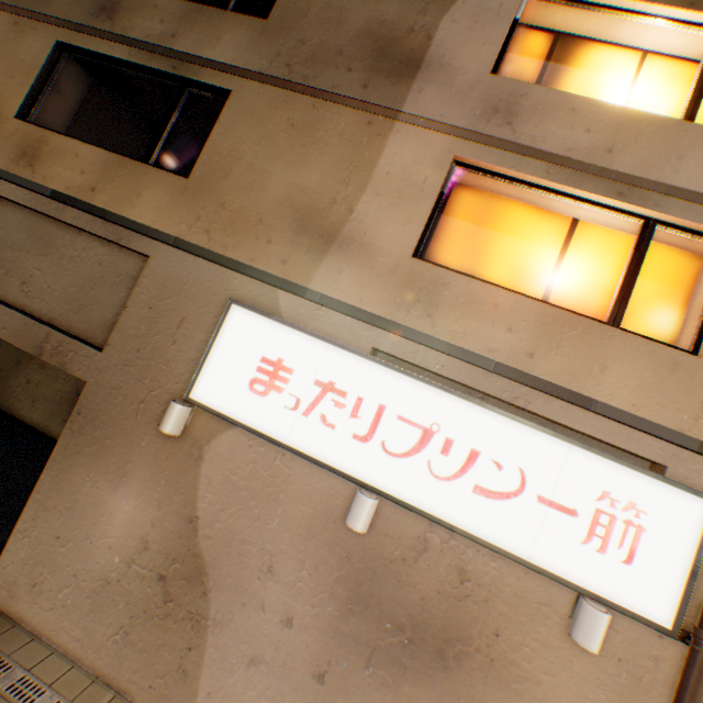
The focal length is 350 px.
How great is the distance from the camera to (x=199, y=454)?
4.88 meters

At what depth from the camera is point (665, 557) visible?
3.78 meters

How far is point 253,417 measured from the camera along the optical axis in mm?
4609

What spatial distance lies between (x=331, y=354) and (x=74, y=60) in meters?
7.79

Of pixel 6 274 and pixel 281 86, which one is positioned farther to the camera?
pixel 6 274

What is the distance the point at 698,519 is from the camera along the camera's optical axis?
3789 mm

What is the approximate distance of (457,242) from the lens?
17.8ft

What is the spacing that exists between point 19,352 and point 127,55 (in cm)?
935

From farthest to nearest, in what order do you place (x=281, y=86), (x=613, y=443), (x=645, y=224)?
(x=281, y=86)
(x=645, y=224)
(x=613, y=443)

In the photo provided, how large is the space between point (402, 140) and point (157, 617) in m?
7.41

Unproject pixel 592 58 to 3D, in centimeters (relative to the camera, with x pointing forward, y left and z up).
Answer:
(558, -383, 465)

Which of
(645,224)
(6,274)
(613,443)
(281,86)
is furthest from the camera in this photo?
(6,274)

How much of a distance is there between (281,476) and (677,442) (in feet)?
15.8

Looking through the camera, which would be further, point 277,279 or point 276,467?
point 277,279

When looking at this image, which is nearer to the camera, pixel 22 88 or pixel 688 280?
pixel 688 280

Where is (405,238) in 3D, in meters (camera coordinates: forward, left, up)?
(4.94, -0.76, 1.58)

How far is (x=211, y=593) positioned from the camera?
180 inches

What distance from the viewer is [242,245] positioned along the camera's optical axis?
527 centimetres

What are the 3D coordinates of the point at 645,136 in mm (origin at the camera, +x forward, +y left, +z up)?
(4703, -3932, 2873)

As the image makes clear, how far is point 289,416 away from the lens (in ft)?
14.9

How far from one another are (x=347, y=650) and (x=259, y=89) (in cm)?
808

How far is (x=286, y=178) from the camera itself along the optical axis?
17.5 ft

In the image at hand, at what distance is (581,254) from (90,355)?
7.48 m
